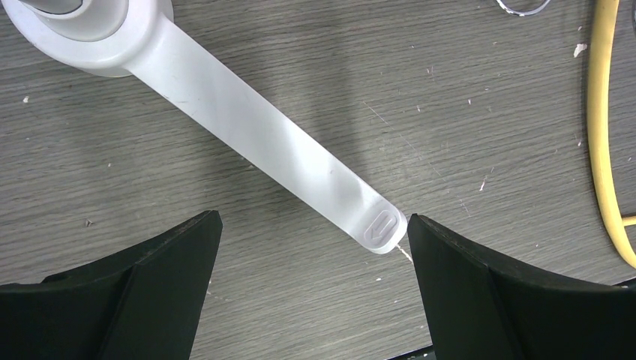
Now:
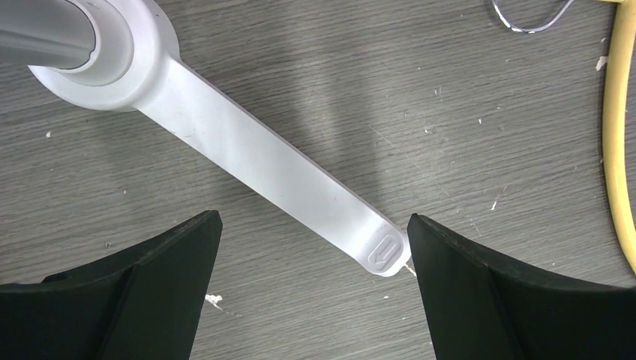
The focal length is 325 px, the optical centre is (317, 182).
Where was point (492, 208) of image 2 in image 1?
[480, 189]
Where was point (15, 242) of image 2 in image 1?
out of view
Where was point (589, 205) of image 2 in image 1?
[569, 188]
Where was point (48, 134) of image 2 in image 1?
[25, 99]
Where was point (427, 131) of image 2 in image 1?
[420, 110]
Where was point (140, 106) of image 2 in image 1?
[132, 67]
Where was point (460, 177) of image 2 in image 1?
[450, 157]
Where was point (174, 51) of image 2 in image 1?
[169, 14]
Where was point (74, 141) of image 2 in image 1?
[55, 108]
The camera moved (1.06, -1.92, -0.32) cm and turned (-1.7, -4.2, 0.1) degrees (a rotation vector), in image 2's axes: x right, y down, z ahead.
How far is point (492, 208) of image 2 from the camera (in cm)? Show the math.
Match in image 1: (480, 189)
Lens distortion: small
With the camera's turn undone = (480, 189) rotated by (1.7, 4.2, -0.1) degrees = (511, 179)
Parallax in y = 179 - 208 = -29 px
Pixels from centre = 179 - 182 = -3 px
Depth = (focal length × move down - pixels from centre × move ahead) / parallax = (325 × (-1.92) - (-3) × (-0.32)) / (-29) = (-624 - 0.96) / (-29) = -624.96 / (-29) = 21.6 cm
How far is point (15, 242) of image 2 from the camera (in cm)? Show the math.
Match in image 1: out of view, so can't triangulate
Depth ≈ 17.6 cm
